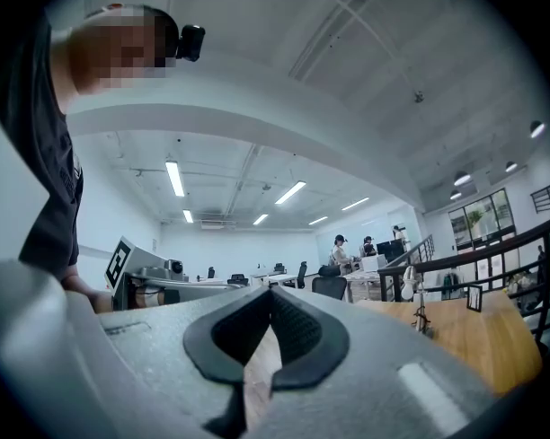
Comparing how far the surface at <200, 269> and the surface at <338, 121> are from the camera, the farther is the surface at <200, 269>.
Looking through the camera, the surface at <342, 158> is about 4 feet away.
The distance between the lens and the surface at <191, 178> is 10 feet.
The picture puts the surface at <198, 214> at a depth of 17 feet.
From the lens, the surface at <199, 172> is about 9 feet away.
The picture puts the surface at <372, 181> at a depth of 6 feet.
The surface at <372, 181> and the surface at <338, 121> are 3 feet apart.
